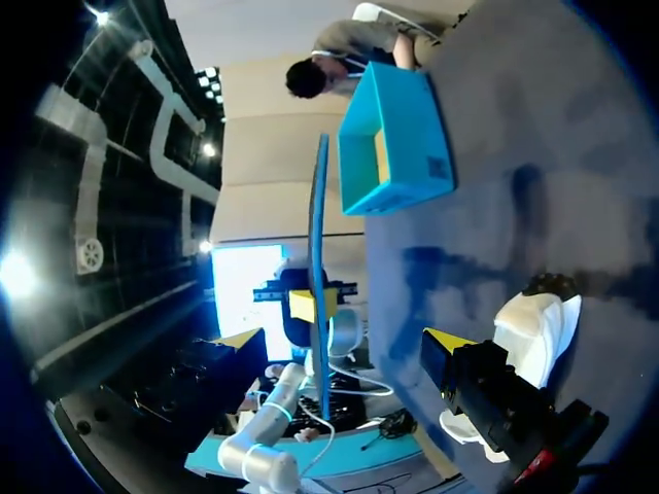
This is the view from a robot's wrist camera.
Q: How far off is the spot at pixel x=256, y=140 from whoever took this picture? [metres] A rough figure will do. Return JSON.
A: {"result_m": 2.00}
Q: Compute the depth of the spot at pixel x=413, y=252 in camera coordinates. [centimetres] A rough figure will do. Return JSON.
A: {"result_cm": 54}
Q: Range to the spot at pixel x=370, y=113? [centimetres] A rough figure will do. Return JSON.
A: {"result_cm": 54}
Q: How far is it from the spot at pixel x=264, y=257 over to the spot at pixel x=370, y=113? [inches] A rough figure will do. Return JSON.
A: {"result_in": 60}
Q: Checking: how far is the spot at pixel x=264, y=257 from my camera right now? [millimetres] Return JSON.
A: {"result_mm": 1772}
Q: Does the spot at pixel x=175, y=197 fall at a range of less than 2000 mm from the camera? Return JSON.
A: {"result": false}
